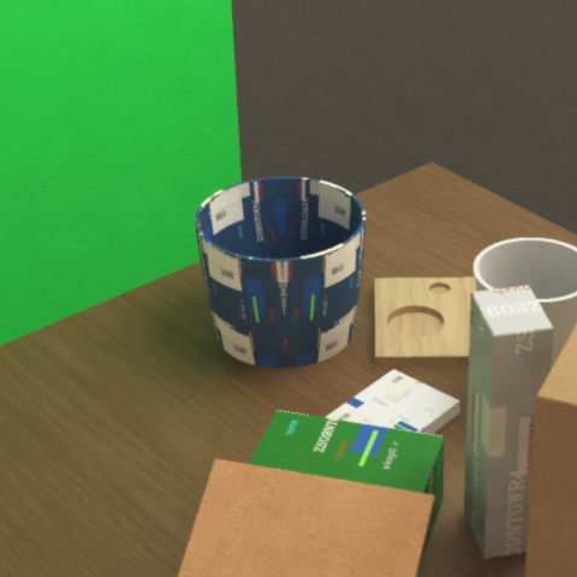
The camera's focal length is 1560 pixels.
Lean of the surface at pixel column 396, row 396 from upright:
90°
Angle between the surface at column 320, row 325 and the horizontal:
83°
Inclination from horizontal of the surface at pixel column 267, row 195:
87°
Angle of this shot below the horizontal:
32°
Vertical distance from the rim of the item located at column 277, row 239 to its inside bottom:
9.0 cm
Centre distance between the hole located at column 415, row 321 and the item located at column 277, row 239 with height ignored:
9.8 cm
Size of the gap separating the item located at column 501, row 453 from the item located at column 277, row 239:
18.4 cm
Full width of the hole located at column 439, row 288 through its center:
1.7 cm
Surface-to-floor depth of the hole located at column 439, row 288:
0.4 cm
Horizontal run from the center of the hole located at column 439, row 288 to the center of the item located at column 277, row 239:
12.4 cm
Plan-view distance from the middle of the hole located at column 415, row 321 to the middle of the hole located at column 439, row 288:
5.0 cm
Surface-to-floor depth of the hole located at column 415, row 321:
0.6 cm
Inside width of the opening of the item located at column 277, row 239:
11.7 cm
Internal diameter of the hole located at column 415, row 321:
4.3 cm
